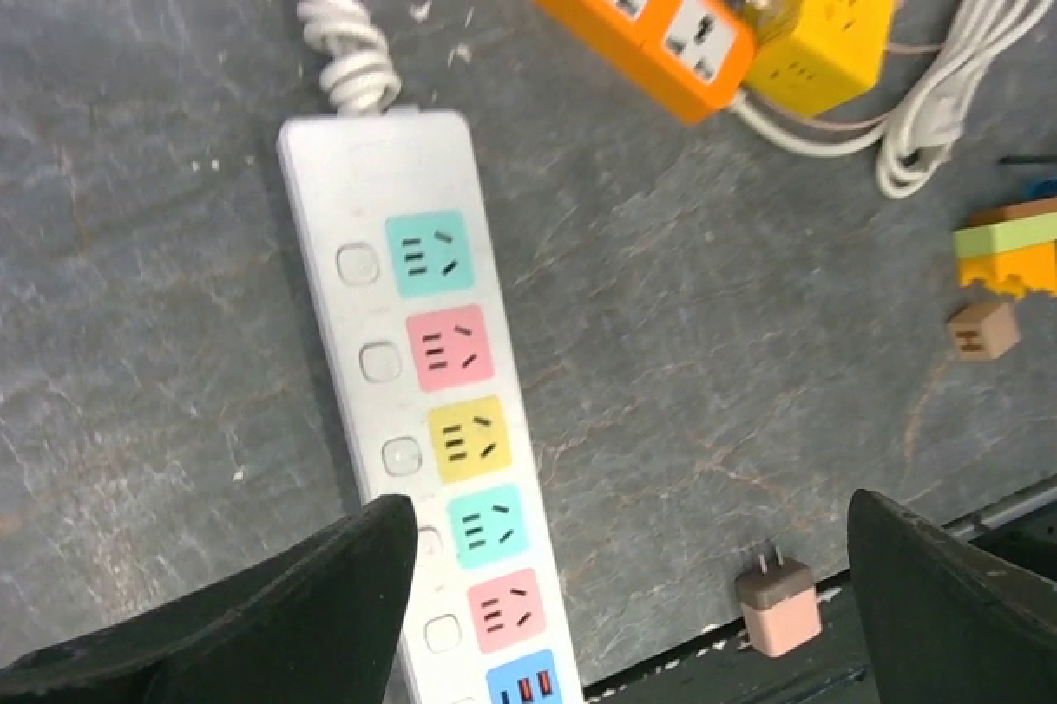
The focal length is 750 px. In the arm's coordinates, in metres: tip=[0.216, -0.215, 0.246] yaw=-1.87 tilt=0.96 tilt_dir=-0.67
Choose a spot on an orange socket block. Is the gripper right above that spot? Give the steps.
Orange socket block: at (674, 44)
Going straight down, the gripper lands at: (421, 455)
Offset right in the image ≈ 0.123 m
Offset up in the image ≈ 0.203 m
Image right, in the arm's axes = (cos(yaw), sin(yaw)) = (cos(-1.87), sin(-1.87)) = (-0.295, -0.956)
Image up, in the arm's axes = (-sin(yaw), cos(yaw)) = (0.956, -0.295)
Move = offset right × image right + offset up × image up = 0.123 × (-0.295, -0.956) + 0.203 × (0.956, -0.295) = (0.158, -0.177) m
Goal = tip + move = (0.216, -0.215) + (0.158, -0.177) = (0.374, -0.392) m
Distance to move = √(0.158² + (-0.177)²) = 0.237 m
Lined up (within 0.02 m)? 0.237 ≥ 0.02, so no
